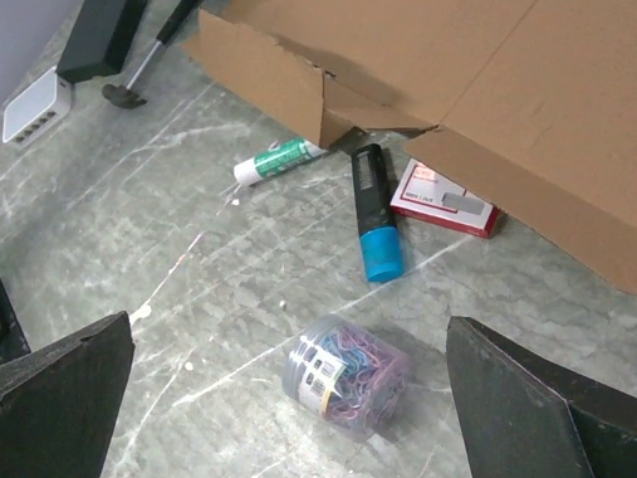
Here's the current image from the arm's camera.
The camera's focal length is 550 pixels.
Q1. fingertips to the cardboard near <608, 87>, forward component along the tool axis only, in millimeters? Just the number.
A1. 219

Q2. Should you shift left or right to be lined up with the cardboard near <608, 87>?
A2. right

